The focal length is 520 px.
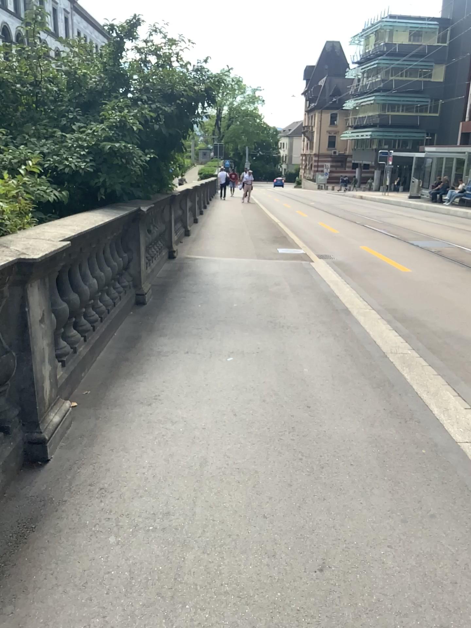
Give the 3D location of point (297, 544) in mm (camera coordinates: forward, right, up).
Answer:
(2121, 253, -965)

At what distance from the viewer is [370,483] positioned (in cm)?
259

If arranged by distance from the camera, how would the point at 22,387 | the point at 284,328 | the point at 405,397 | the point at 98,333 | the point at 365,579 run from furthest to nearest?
the point at 284,328 > the point at 98,333 > the point at 405,397 > the point at 22,387 > the point at 365,579

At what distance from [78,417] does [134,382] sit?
0.63m

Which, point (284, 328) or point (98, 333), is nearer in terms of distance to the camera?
point (98, 333)

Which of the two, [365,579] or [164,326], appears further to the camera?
[164,326]

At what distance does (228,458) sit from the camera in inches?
108

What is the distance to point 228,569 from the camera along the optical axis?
196 centimetres

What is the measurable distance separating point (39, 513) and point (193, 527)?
675 mm

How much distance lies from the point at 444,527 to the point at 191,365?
2.20 meters

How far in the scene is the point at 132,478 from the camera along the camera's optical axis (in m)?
2.53

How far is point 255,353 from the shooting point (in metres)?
4.27

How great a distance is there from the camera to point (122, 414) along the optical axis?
10.4 ft

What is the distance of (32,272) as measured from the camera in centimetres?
237

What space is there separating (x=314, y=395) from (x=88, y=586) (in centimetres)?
207

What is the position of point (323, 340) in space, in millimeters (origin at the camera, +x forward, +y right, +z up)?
(4582, 784, -298)

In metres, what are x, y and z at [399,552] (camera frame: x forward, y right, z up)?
(2.11, 0.67, -0.99)

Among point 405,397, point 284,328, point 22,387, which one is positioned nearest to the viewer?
point 22,387

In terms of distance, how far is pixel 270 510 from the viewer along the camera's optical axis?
7.66ft

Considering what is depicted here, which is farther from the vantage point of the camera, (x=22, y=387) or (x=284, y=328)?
(x=284, y=328)

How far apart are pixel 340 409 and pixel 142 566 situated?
181 centimetres

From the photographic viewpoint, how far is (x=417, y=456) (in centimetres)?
286

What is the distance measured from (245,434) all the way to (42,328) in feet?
4.17
